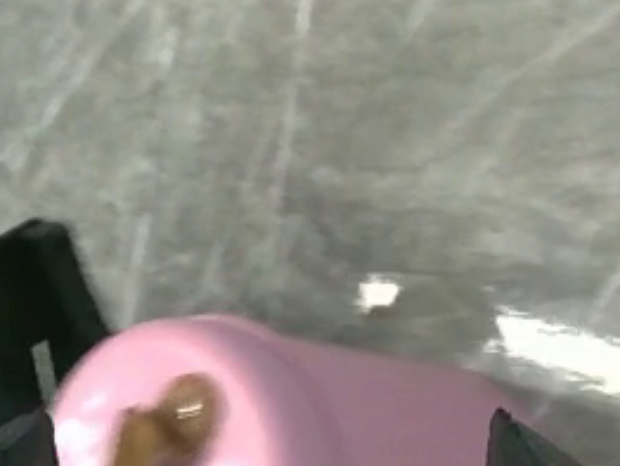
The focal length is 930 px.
Straight-line distance, the spot at pixel (x=323, y=145) to the spot at pixel (x=256, y=176)?
a. 2.1 cm
b. 1.1 cm
c. 8.9 cm
d. 4.4 cm
Answer: d. 4.4 cm
Guess how far the spot at pixel (x=429, y=29) is from the lens.
a. 43.5 cm
b. 77.0 cm
Answer: a. 43.5 cm
How far away does the spot at pixel (x=323, y=145) sit from the point where this was shot?
a. 46.1 cm
b. 26.8 cm
Answer: a. 46.1 cm
